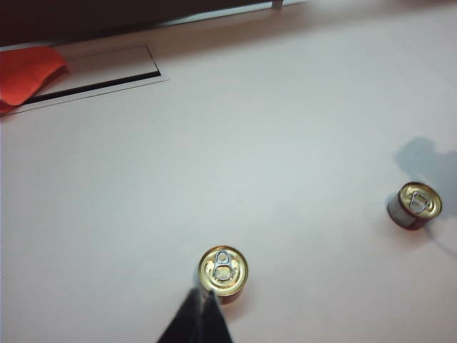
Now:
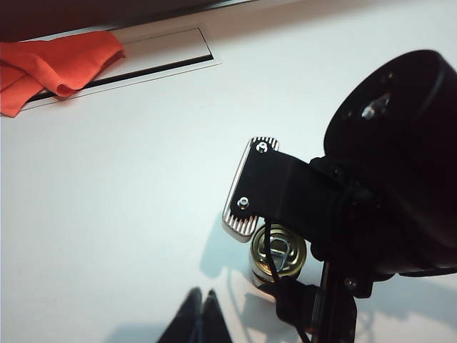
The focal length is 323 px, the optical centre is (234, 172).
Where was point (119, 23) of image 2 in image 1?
[62, 39]
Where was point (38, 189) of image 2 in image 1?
out of view
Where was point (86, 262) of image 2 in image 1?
[24, 285]
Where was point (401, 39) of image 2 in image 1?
[336, 60]
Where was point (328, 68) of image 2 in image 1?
[271, 85]
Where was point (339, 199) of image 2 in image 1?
moved
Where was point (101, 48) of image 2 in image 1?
[43, 64]
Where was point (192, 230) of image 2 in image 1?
[140, 245]
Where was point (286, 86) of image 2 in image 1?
[232, 101]
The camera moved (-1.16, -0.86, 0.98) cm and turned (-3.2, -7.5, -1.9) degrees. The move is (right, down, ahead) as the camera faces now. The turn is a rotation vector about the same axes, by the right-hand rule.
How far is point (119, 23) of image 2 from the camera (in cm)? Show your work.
In image 1: (62, 39)
Lens distortion: small
With the camera's turn undone = (62, 39) rotated by (3.2, 7.5, 1.9) degrees = (114, 21)
Parallax in x = 114 - 119 = -5 px, too small to triangulate
Depth by eye ≈ 62.3 cm
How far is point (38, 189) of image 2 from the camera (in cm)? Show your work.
In image 1: out of view, so can't triangulate
Depth by eye ≈ 43.7 cm
